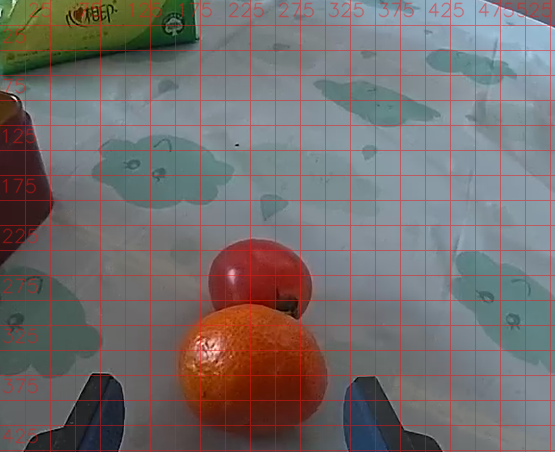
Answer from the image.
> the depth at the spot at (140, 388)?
Approx. 15.4 cm.
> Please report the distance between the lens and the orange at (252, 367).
Approx. 12.6 cm.
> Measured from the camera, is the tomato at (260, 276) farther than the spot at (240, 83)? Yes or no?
No.
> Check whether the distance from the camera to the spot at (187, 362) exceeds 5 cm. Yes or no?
Yes.
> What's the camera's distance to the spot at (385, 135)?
Approx. 26.0 cm.
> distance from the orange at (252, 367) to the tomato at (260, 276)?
Approx. 3.7 cm.
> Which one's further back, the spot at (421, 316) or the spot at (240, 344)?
The spot at (421, 316).
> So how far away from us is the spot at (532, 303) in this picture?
Approx. 18.8 cm.
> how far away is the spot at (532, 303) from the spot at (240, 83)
Approx. 19.3 cm.
